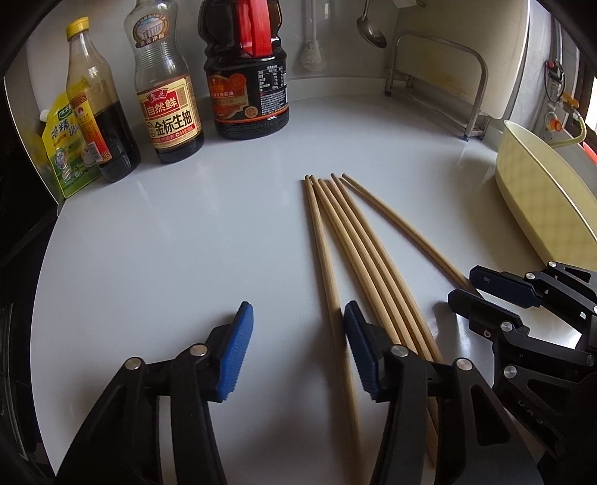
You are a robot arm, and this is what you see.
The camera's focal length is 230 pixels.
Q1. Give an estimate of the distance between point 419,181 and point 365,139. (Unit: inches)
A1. 3.7 inches.

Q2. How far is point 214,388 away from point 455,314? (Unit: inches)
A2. 5.8 inches.

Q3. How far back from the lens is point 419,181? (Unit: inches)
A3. 8.0 inches.

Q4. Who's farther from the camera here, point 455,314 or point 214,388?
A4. Point 455,314.

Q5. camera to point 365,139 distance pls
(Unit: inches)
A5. 10.0 inches.

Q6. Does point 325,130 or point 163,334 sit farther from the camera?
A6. Point 325,130.

